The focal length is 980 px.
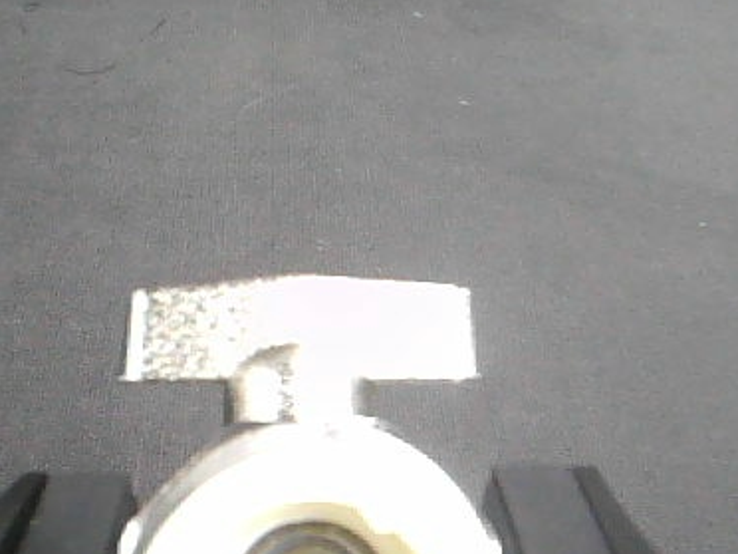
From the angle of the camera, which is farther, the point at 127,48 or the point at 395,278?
the point at 127,48

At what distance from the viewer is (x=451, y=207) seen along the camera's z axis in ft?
1.95

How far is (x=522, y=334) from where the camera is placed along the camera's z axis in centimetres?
51.9

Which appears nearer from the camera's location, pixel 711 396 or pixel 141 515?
pixel 141 515

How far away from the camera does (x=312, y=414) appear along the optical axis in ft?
0.36

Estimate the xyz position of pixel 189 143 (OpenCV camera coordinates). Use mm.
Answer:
(-113, -84, 608)

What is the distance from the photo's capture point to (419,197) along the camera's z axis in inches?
23.49

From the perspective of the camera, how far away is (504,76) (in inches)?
27.78

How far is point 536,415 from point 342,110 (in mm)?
268

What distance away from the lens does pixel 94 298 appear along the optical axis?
0.50 meters

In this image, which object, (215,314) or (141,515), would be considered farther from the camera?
(215,314)

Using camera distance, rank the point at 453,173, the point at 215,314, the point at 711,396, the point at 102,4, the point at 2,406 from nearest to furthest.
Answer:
the point at 215,314
the point at 2,406
the point at 711,396
the point at 453,173
the point at 102,4

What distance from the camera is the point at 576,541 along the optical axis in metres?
0.10

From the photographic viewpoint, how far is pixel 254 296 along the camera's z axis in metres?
0.13

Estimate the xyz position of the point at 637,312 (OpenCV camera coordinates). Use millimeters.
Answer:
(143, 19, 540)

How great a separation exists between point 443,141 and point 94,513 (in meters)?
0.55

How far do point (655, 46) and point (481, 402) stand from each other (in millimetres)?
393

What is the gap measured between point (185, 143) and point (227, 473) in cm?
52.5

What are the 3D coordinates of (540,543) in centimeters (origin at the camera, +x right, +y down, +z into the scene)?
(1.7, 2.6, 9.9)

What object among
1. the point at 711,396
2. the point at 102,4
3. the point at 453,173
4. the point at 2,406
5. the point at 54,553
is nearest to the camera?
the point at 54,553

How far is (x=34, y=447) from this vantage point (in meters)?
0.43

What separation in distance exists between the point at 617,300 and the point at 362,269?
0.457 ft

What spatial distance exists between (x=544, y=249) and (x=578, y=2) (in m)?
0.30
